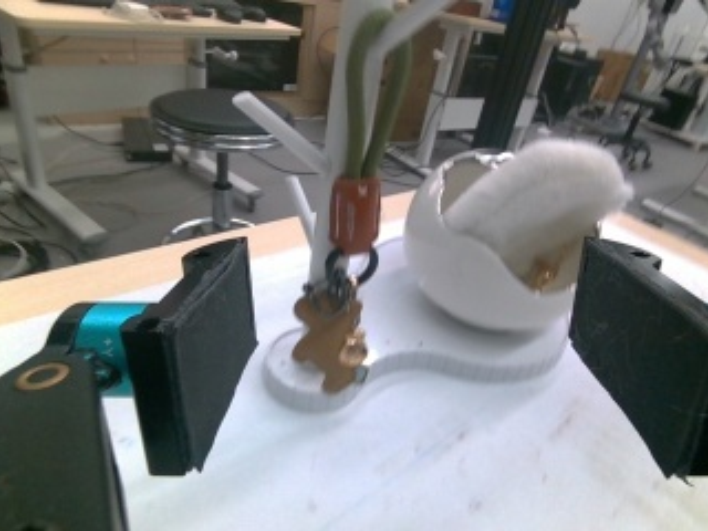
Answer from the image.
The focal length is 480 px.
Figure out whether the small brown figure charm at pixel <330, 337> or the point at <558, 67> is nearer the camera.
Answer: That's the small brown figure charm at pixel <330, 337>.
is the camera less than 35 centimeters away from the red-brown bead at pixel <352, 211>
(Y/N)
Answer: Y
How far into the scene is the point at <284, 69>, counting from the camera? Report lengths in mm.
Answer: Around 2505 millimeters.
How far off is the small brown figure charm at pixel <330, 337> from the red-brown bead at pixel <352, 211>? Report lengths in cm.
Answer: 7.3 centimeters or so.
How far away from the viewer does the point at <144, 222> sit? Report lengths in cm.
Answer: The point at <144, 222> sits about 160.6 centimeters away.
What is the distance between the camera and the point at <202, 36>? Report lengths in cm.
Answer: Roughly 127.5 centimeters.
